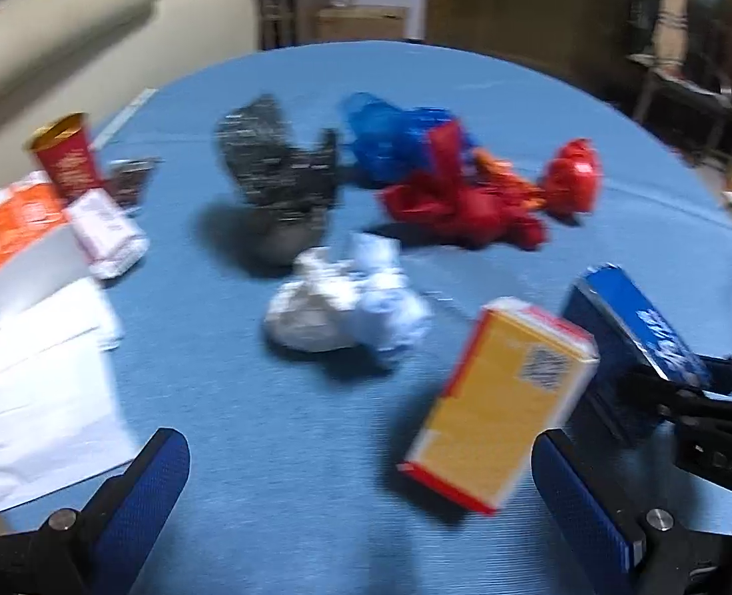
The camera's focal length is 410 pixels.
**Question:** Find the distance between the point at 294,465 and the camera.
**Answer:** ~7.4 inches

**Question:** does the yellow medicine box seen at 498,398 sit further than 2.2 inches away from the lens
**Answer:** yes

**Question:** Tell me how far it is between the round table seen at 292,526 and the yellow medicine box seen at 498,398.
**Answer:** ~4.4 inches

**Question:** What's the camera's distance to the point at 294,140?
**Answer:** ~15.1 inches

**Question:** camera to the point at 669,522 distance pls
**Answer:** ~2.3 inches

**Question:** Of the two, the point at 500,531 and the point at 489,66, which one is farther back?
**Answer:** the point at 489,66

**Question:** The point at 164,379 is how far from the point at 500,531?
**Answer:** ~7.9 inches

